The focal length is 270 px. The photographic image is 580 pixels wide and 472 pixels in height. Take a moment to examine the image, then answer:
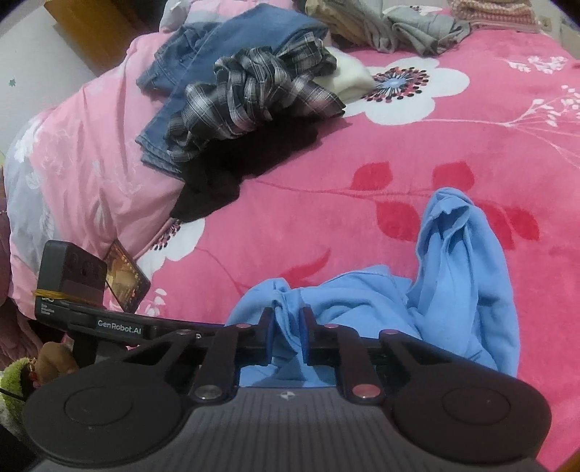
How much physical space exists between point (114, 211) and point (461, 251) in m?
0.504

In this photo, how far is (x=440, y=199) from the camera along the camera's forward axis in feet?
0.597

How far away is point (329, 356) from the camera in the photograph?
85 millimetres

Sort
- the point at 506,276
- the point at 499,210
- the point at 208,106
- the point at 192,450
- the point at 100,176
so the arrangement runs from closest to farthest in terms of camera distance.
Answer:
the point at 192,450 < the point at 506,276 < the point at 499,210 < the point at 208,106 < the point at 100,176

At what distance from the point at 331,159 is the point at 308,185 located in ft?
0.154

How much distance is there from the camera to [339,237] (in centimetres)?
26.0

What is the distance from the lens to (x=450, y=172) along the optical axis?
0.749 ft

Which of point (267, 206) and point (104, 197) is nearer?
point (267, 206)

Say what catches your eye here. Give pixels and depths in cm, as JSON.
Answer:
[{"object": "dark garment", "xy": [235, 163], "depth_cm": 37.7}, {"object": "pink flowered blanket", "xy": [363, 153], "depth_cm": 30.4}, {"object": "plaid shirt", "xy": [250, 97], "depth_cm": 28.8}, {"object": "blue shirt", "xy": [453, 276], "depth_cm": 15.4}]

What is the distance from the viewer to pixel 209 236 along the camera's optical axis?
0.363 metres

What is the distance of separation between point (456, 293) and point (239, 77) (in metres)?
0.339

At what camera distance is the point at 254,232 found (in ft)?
1.056

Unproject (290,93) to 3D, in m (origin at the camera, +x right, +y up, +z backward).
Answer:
(0.002, 0.194, -0.299)

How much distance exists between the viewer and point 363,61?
1.453ft

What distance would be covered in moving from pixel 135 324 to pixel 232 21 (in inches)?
20.78

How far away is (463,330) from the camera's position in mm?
126

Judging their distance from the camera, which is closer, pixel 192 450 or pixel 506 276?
pixel 192 450

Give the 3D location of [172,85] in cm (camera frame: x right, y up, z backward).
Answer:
(-21.7, 30.1, -39.9)
